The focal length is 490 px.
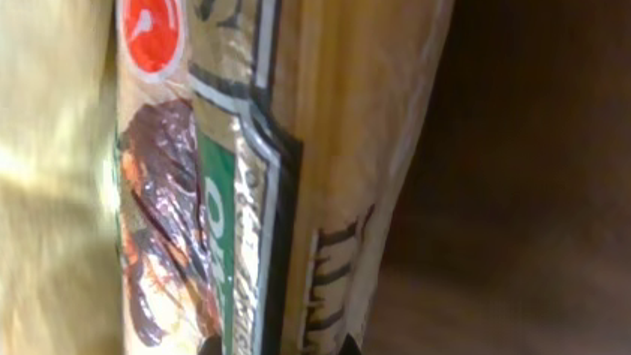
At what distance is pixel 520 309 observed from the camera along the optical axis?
0.096 m

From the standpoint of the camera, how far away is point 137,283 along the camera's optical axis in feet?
0.355

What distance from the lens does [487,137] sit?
0.304 feet

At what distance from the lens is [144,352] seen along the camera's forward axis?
0.113 metres

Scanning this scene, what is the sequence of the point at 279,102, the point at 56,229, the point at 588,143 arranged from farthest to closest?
the point at 56,229 → the point at 588,143 → the point at 279,102

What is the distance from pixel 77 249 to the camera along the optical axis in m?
0.125

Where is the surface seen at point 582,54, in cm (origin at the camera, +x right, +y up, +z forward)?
(4.3, 2.0, 8.2)

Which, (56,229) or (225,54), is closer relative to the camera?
(225,54)

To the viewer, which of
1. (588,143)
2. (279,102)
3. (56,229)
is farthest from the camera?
(56,229)

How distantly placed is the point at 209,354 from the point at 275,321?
1.5 cm

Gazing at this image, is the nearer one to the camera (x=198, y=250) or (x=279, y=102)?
(x=279, y=102)

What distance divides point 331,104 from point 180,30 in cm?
3.8

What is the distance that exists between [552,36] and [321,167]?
0.162 feet

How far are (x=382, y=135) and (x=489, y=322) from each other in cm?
5.4

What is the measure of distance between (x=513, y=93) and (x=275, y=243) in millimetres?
53

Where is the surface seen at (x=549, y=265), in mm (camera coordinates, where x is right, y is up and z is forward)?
(42, -16, 92)

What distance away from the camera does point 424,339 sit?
10.9 cm

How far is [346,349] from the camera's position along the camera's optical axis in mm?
74

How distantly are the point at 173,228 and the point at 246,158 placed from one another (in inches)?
1.66

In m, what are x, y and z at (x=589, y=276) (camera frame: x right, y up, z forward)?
(0.048, -0.017, 0.089)

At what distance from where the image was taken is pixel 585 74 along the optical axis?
0.271 ft

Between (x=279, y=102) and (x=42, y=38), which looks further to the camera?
(x=42, y=38)

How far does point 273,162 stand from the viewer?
0.062m
